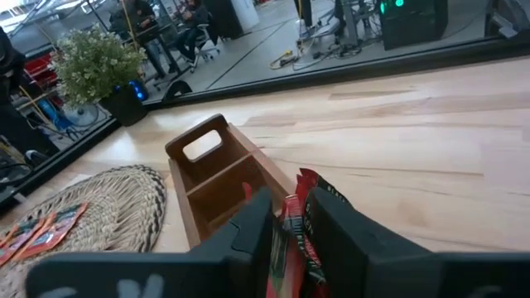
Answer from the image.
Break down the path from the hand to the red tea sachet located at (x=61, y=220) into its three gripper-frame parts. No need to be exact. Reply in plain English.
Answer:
About 28 centimeters left, 16 centimeters down and 20 centimeters forward.
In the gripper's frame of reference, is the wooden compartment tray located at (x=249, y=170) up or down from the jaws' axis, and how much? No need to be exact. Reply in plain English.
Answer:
For the arm to point straight at the wooden compartment tray located at (x=249, y=170), its up/down shift in the end effector's frame is 4 centimeters down.
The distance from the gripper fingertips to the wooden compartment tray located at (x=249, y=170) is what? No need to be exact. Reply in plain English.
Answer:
Distance is 12 centimeters.
